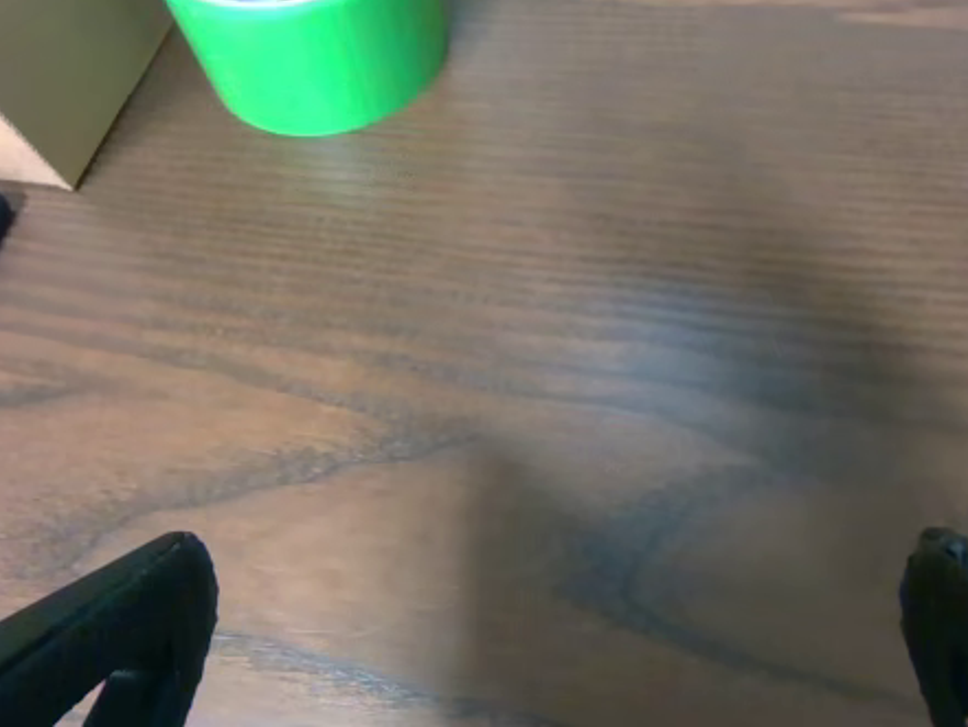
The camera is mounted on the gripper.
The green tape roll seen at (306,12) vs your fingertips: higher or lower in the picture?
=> Higher
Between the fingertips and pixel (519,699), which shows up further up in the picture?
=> The fingertips
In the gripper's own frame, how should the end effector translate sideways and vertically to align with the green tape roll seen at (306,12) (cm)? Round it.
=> Left 7 cm; up 7 cm
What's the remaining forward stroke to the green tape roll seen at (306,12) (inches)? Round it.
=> Around 6 in
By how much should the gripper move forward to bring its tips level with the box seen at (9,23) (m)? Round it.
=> Around 0.15 m
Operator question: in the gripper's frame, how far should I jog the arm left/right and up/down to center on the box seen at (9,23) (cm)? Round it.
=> Left 16 cm; up 7 cm
